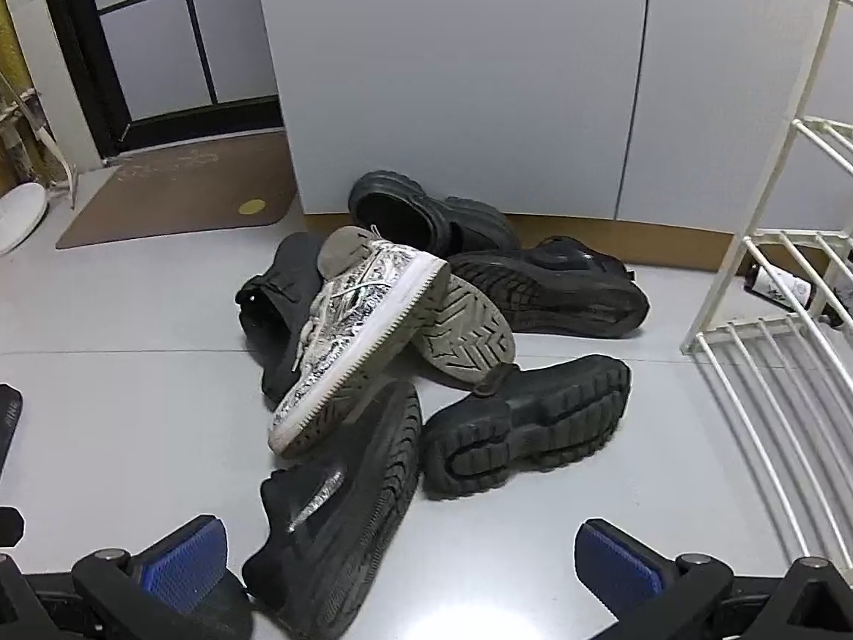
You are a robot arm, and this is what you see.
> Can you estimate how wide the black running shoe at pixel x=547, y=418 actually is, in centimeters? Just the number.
12.6
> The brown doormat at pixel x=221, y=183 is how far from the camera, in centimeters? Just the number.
110.5
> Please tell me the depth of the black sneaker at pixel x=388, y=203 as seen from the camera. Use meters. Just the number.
0.727
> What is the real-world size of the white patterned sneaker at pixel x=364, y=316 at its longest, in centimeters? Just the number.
25.5
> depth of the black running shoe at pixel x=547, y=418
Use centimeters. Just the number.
57.4
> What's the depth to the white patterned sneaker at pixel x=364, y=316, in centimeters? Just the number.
60.1
